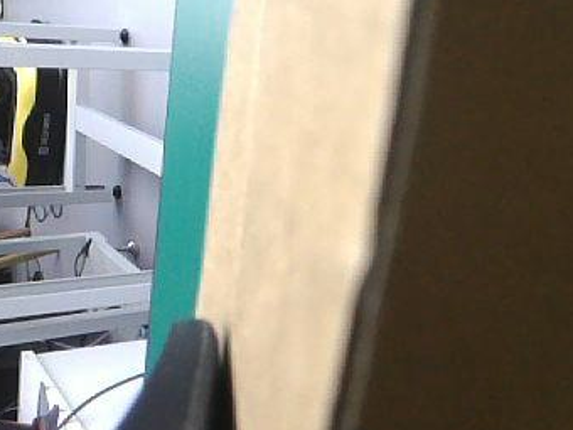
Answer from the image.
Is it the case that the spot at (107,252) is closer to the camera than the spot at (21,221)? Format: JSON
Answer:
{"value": true}
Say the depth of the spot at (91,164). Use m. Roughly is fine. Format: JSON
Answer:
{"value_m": 3.2}
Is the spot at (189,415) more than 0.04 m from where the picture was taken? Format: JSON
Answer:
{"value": true}
